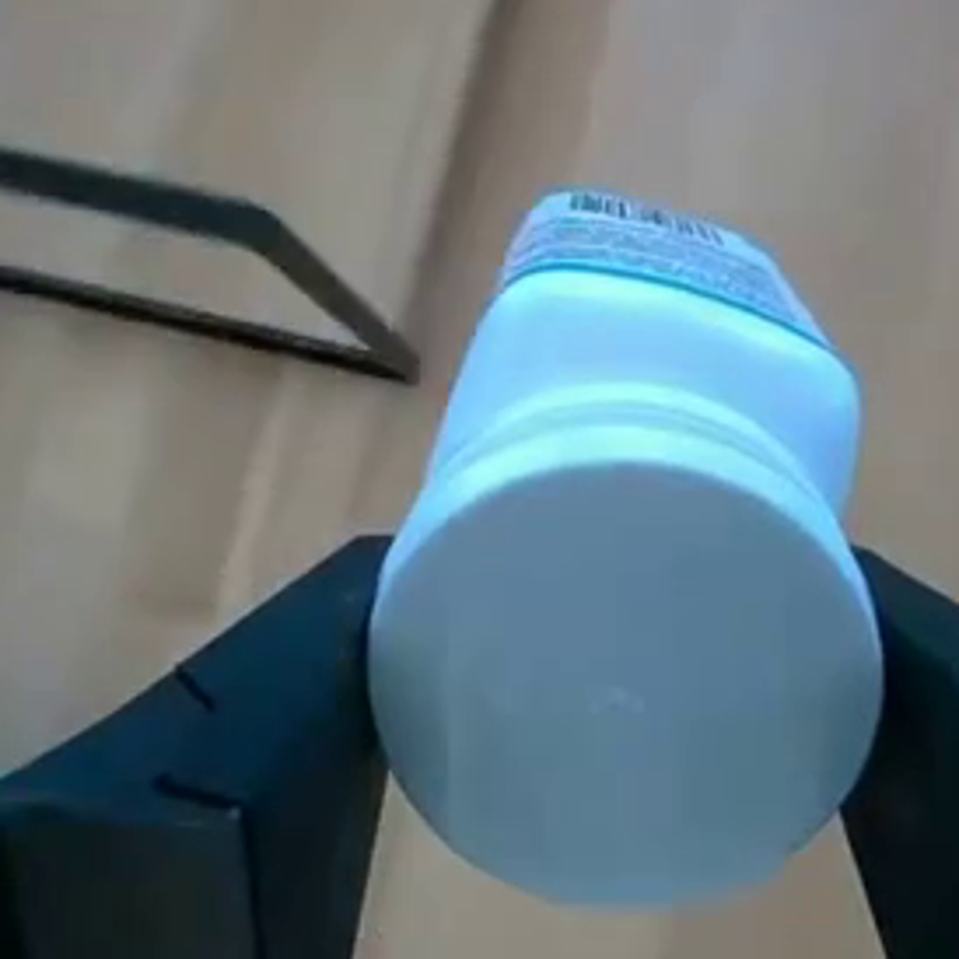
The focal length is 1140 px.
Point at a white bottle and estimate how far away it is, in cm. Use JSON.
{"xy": [624, 621], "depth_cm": 8.7}
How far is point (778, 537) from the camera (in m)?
0.09
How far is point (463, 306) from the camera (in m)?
0.45
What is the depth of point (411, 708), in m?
0.09
